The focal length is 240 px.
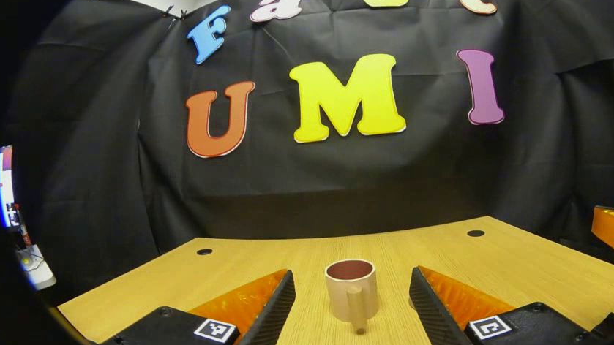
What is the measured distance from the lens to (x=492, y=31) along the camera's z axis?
1.711 ft

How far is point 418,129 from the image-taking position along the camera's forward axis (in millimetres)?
624

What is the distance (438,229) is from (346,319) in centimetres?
45.4

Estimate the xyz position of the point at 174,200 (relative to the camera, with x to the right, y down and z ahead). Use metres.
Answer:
(-0.534, 0.120, 0.821)

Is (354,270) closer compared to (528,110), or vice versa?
(354,270)

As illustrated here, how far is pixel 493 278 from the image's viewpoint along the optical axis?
279 mm

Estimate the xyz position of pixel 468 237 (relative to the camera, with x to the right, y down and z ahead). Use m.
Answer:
(0.416, 0.198, 0.489)

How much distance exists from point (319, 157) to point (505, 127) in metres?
0.635

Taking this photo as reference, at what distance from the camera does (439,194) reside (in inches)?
24.65

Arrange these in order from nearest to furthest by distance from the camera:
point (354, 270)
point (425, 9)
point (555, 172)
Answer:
point (354, 270) < point (555, 172) < point (425, 9)

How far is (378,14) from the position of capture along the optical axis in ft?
2.224

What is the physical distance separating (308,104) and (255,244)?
1.710 feet

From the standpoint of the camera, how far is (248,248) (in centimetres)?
65.4

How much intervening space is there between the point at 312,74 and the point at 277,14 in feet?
1.456

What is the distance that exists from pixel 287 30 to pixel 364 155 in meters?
0.648

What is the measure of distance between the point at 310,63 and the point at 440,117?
476mm

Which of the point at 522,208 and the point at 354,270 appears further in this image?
the point at 522,208

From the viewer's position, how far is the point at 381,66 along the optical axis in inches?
25.85

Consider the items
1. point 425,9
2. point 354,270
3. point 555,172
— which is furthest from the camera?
point 425,9

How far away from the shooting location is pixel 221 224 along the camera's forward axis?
785 millimetres

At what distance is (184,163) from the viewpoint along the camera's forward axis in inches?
32.16

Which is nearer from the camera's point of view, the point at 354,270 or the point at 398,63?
the point at 354,270

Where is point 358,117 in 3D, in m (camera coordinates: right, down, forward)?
(0.153, -0.192, 0.680)
